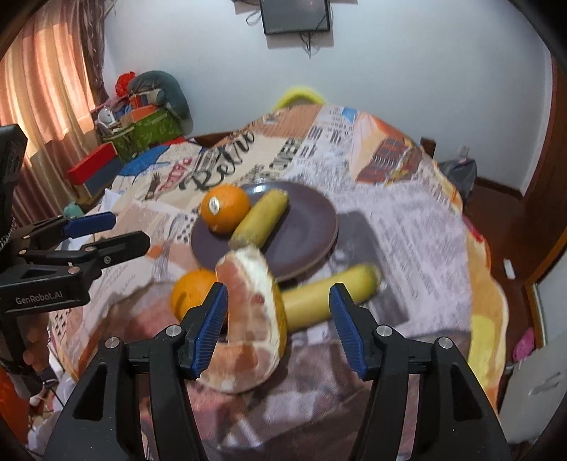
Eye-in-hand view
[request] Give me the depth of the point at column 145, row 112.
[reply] 1179 mm.
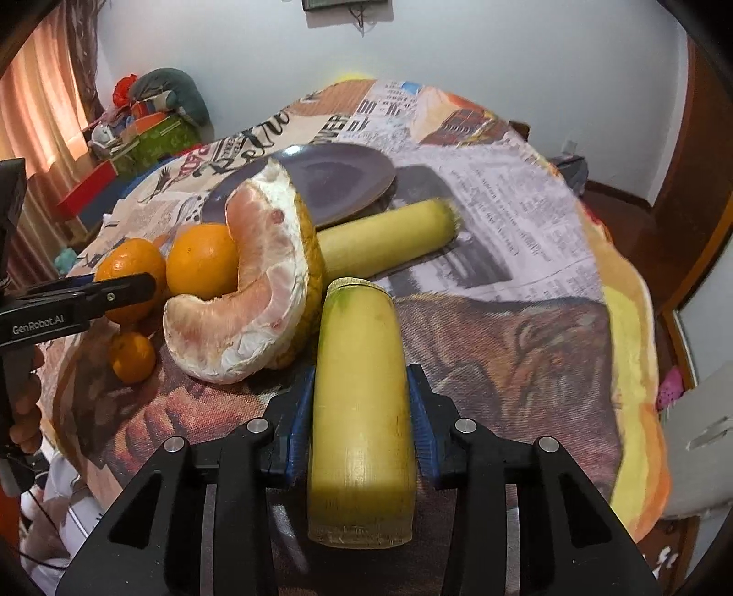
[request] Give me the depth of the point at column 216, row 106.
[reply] 1210 mm.
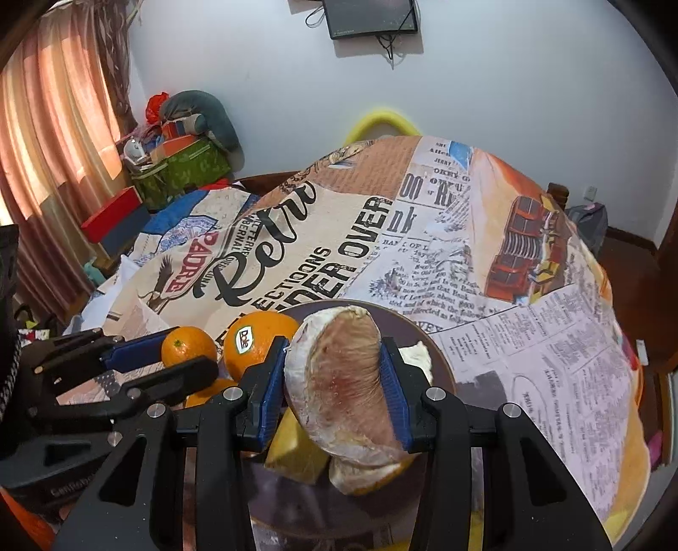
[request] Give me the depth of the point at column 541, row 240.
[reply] 273 mm.
